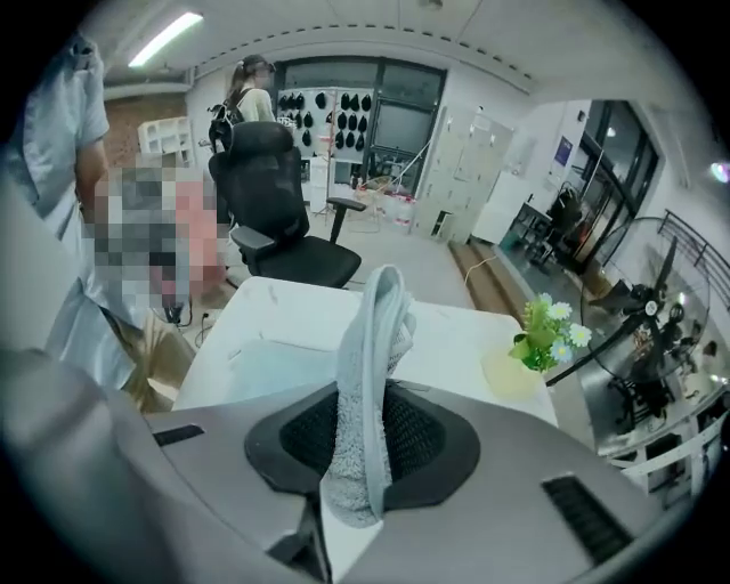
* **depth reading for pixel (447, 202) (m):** 2.05
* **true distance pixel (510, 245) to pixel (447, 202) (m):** 1.23
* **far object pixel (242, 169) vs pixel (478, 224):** pixel (478, 224)
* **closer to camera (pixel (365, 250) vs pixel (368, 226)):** pixel (365, 250)
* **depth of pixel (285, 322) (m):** 0.28
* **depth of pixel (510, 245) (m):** 2.15
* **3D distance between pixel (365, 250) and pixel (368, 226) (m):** 0.67
